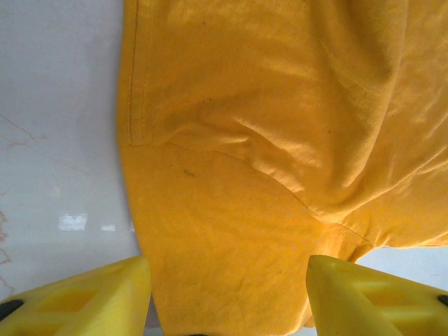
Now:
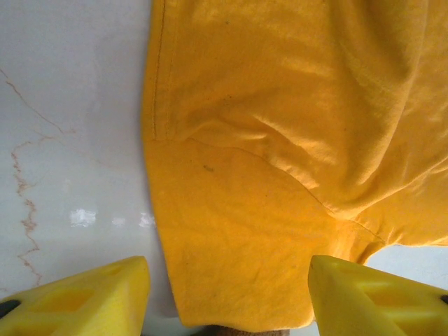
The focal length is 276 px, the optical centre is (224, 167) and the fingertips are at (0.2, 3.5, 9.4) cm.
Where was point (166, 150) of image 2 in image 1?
[143, 155]
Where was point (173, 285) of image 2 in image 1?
[155, 294]
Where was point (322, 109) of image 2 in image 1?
[305, 111]
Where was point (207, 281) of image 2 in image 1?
[190, 290]
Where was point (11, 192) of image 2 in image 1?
out of view
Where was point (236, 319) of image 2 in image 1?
[221, 328]
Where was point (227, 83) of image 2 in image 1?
[206, 85]
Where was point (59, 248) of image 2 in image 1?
[32, 259]
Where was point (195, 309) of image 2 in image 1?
[178, 318]
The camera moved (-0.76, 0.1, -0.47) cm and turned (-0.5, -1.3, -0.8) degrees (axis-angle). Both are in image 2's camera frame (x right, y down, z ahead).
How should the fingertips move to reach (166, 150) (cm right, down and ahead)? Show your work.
In image 1: (143, 155)
Lens distortion: small
Corrected for the turn = (143, 155) rotated by (0.5, 1.3, 0.8) degrees = (150, 152)
Disparity in x = 150 − 166 = -16 px
Pixels from centre = 150 − 224 = -74 px
Depth = (focal length × move right − pixels from centre × move ahead) / disparity = (276 × (-0.76) − (-74) × (-0.47)) / (-16) = (-209.76 − 34.78) / (-16) = -244.54 / (-16) = 15.3 cm
Right of the camera = (x − centre x) × depth / focal length = (166 − 224) × 15.3 / 276 = -3.2 cm
Down from the camera = (y − centre y) × depth / focal length = (150 − 167) × 15.3 / 276 = -0.9 cm
Offset = (right, down, depth) − fingertips = (-3.2, -0.9, 15.3) − (0.2, 3.5, 9.4) = (-3.4, -4.4, 5.9) cm
Would closing now pinch that exact spot? no
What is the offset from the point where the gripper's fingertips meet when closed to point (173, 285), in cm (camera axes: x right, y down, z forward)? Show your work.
In image 1: (155, 294)
Lens distortion: small
Corrected for the turn = (155, 294) rotated by (0.5, 1.3, 0.8) degrees = (160, 289)
Disparity in x = 160 − 173 = -13 px
Pixels from centre = 160 − 224 = -64 px
Depth = (focal length × move right − pixels from centre × move ahead) / disparity = (276 × (-0.76) − (-64) × (-0.47)) / (-13) = (-209.76 − 30.08) / (-13) = -239.84 / (-13) = 18.4 cm
Right of the camera = (x − centre x) × depth / focal length = (173 − 224) × 18.4 / 276 = -3.4 cm
Down from the camera = (y − centre y) × depth / focal length = (285 − 167) × 18.4 / 276 = 7.9 cm
Offset = (right, down, depth) − fingertips = (-3.4, 7.9, 18.4) − (0.2, 3.5, 9.4) = (-3.6, 4.4, 9.0) cm
Would closing now pinch that exact spot? no
